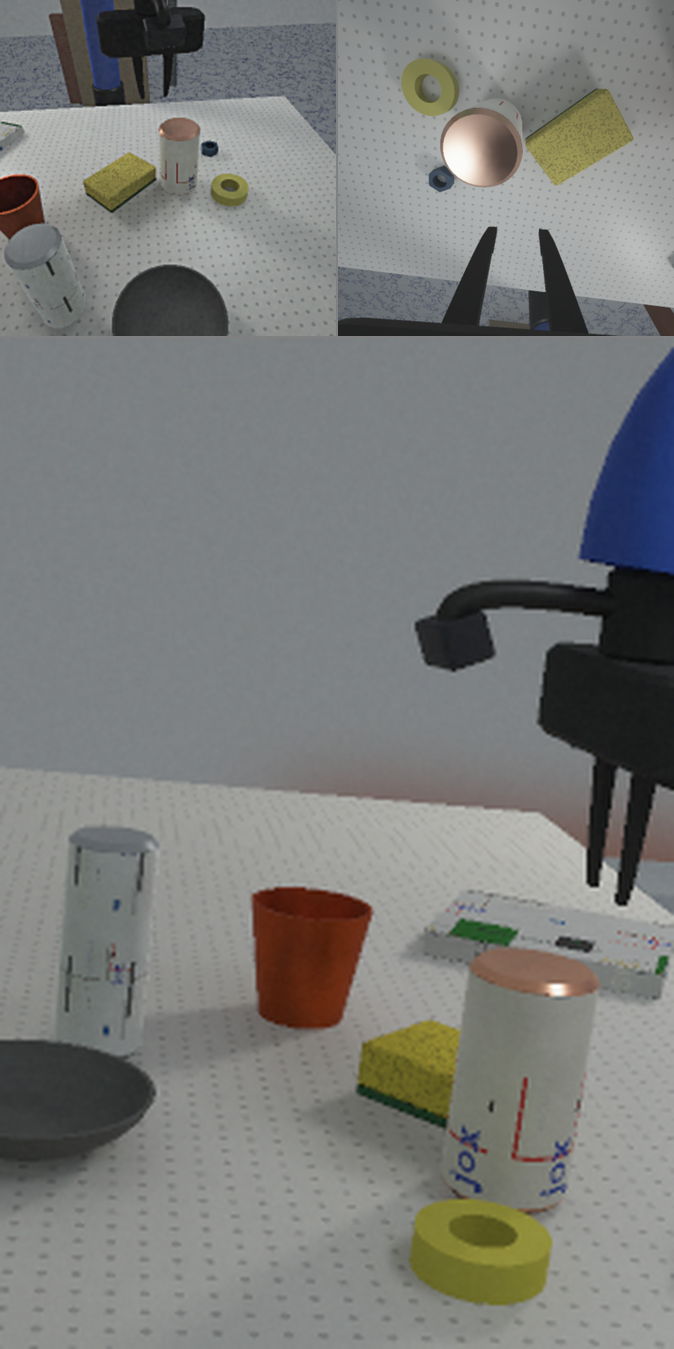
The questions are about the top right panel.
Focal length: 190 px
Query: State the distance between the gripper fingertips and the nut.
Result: 7.6 inches
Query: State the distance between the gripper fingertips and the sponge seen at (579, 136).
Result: 5.7 inches
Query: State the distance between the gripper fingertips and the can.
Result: 2.7 inches
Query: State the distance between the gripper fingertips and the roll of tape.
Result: 8.1 inches
